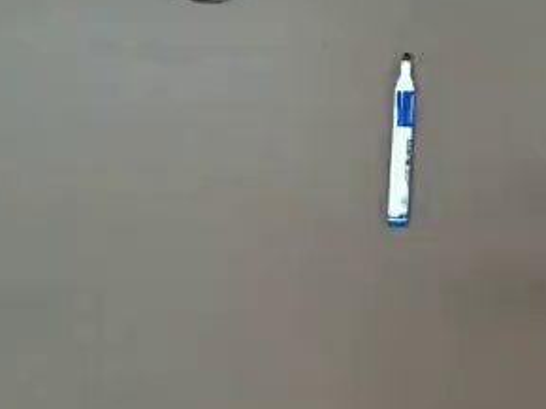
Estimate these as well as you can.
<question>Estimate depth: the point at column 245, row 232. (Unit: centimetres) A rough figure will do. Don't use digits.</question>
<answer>sixty-one centimetres</answer>
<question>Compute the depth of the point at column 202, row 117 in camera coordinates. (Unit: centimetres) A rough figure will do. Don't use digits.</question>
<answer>sixty centimetres</answer>
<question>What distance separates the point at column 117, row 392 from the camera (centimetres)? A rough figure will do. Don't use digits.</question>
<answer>sixty-five centimetres</answer>
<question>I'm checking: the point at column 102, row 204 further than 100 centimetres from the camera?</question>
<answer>no</answer>
